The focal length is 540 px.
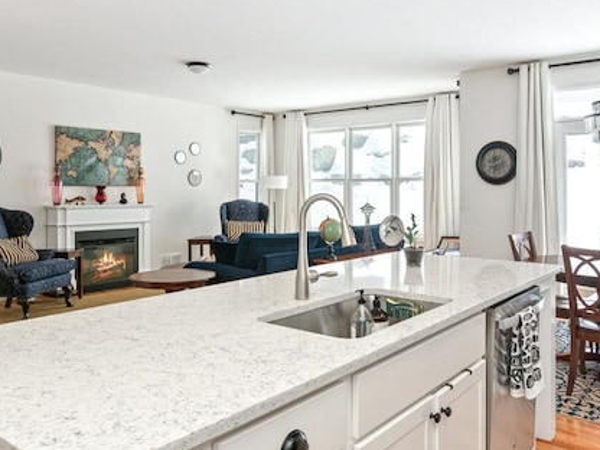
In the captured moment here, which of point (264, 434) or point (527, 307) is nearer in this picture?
point (264, 434)

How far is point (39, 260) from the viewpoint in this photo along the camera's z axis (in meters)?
5.71

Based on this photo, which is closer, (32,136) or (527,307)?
(527,307)

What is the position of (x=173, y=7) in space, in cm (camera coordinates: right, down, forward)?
(-91, -157, 395)

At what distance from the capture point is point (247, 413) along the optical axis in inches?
37.5

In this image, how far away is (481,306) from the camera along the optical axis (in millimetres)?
1835

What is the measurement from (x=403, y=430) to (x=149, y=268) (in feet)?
21.0

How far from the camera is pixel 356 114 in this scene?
816 centimetres

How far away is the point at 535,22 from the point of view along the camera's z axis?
13.8 ft

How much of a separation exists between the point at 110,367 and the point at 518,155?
5.27m

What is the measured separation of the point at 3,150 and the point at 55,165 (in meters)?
0.58

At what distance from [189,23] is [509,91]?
11.1ft

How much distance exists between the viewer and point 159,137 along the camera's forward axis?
763cm

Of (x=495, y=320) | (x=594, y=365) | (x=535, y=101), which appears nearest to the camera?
(x=495, y=320)

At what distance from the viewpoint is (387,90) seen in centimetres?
702

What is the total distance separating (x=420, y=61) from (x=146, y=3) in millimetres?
2833

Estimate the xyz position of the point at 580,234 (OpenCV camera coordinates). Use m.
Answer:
(2.91, 0.10, 5.51)

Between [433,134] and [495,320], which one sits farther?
[433,134]

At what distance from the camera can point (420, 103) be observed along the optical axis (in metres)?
7.50

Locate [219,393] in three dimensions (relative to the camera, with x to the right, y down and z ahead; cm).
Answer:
(-15, 32, 102)

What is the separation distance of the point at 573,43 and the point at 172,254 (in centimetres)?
564

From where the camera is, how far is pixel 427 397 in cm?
157

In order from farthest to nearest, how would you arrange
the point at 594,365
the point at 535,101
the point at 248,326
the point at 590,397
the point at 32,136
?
the point at 32,136 > the point at 535,101 > the point at 594,365 > the point at 590,397 > the point at 248,326
